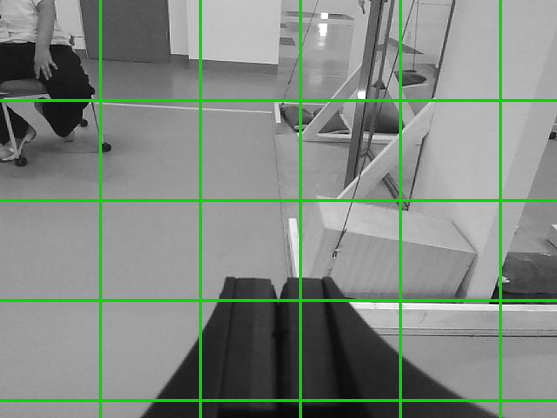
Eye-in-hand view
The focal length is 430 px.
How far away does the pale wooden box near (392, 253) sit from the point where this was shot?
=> 135 cm or so.
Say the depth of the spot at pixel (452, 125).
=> Maybe 158 cm.
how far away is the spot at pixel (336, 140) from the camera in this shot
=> 294 cm from the camera.
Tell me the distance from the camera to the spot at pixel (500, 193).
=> 126 cm, roughly.
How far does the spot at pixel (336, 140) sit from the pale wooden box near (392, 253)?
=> roughly 168 cm
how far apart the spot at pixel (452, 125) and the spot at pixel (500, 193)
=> ~41 cm
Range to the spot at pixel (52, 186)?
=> Around 216 cm.
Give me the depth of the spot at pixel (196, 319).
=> 140 cm, roughly.
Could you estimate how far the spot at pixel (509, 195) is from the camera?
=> 126 cm, roughly.
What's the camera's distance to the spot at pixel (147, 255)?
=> Looks like 169 cm.
